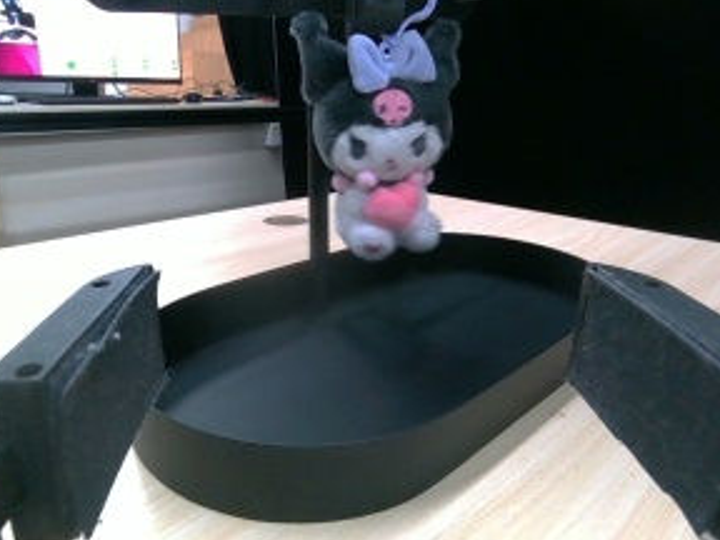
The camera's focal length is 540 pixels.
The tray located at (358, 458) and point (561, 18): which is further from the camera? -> Point (561, 18) lies farther out.
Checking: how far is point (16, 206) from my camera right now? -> Roughly 1.227 meters from the viewpoint.
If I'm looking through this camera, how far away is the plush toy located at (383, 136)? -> Maybe 0.275 meters.
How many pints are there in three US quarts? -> There are six pints in three US quarts.
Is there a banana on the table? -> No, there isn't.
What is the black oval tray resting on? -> The black oval tray is resting on a light wooden table.
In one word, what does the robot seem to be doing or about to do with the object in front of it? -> Grasping
